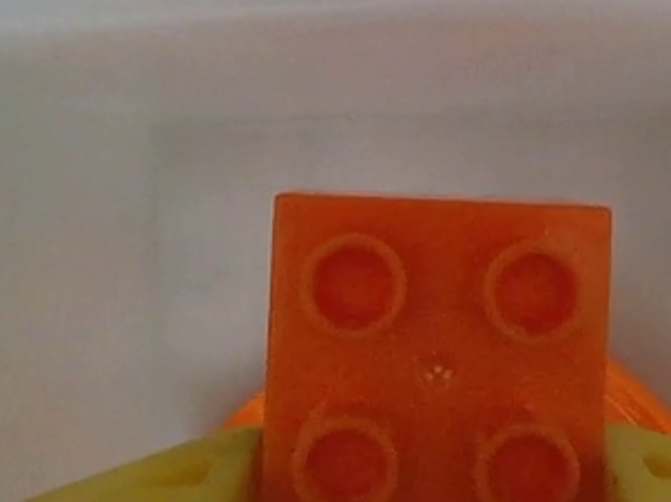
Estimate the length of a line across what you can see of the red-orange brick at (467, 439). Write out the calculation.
Actual span ~ 3.1 cm
Opposite edges: (262, 435), (603, 443)
Span in pixels = sqrt((603 - 262)**2 + (443 - 435)**2) = 341 px
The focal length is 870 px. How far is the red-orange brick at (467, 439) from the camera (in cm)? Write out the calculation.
Depth = focal length * actual span / span in pixels = 870 * 3.1 / 341 = 7.9 cm
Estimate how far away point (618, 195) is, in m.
0.152
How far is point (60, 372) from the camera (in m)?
0.117
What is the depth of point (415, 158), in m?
0.155
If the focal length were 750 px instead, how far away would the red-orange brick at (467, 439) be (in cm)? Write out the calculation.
Depth = focal length * actual span / span in pixels = 750 * 3.1 / 341 = 6.8 cm
